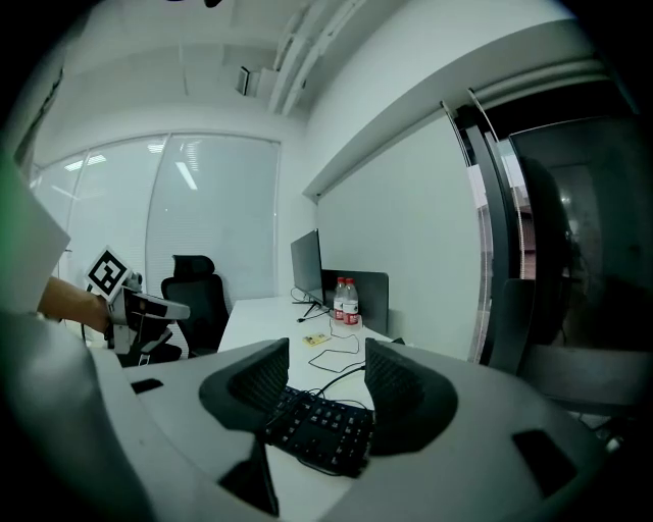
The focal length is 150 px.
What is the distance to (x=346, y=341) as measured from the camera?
0.530 metres

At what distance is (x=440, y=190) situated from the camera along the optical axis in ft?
1.641

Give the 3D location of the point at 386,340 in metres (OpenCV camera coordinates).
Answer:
(0.218, 0.279, 0.508)

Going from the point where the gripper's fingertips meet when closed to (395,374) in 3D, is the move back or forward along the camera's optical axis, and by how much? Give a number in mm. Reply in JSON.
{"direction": "back", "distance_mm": 35}

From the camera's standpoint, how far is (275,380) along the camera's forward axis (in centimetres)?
8.6

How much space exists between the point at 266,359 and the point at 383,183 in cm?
91.3

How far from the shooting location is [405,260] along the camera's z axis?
2.181 ft

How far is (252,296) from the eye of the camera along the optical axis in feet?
4.038

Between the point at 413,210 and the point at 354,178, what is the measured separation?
0.533 meters

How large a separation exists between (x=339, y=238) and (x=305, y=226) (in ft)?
1.484

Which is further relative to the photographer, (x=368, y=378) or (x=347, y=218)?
(x=347, y=218)

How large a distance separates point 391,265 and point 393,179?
17.45 inches

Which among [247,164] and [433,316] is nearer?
[433,316]

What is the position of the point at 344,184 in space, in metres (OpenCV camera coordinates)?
(0.133, -0.599, 1.074)

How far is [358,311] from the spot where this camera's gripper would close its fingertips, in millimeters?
596

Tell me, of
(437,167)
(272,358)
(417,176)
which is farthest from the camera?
(417,176)

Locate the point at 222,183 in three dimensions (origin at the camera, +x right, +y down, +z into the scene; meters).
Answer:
(-0.897, -0.700, 1.095)

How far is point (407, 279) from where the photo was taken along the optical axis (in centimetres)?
65.5

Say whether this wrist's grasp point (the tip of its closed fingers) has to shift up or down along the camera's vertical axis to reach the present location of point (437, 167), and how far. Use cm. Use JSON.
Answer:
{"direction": "up", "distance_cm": 45.1}

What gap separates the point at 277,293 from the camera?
1329 mm

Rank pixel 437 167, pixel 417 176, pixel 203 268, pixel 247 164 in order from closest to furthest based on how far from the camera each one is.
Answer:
pixel 437 167
pixel 417 176
pixel 203 268
pixel 247 164

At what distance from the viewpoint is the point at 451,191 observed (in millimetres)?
461

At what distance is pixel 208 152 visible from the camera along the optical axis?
39.46 inches

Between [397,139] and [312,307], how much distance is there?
1.081 m

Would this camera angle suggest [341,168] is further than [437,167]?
Yes

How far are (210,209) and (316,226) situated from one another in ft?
3.162

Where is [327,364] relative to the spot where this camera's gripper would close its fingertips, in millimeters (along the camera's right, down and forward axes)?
(8, 237, 290)
